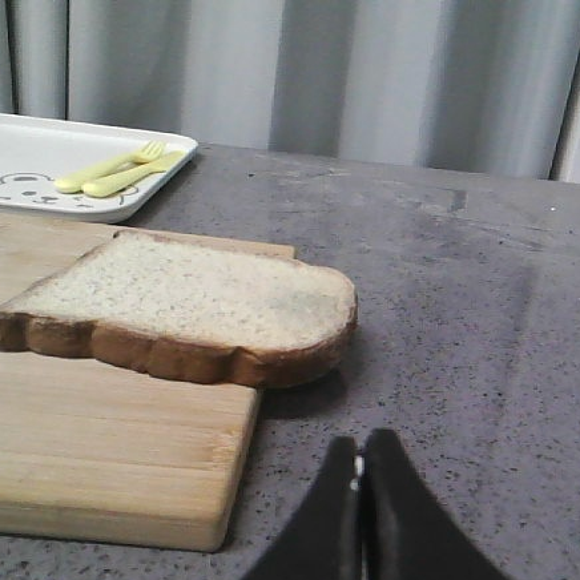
Along the gripper's pointing direction, how far is the fingertip plane from the bread? Answer: 0.17 metres
From the jaws, how far left or right is the bread? Answer: 0.09 metres to the left
